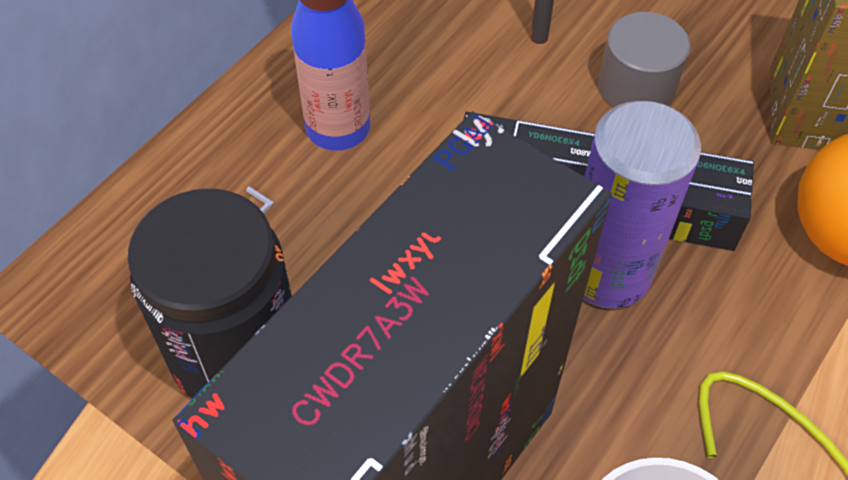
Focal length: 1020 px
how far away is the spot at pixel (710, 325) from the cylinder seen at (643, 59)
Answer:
About 17.7 cm.
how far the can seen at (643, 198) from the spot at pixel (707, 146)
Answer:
About 18.9 cm.
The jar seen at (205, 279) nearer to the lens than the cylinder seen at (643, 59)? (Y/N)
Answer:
Y.
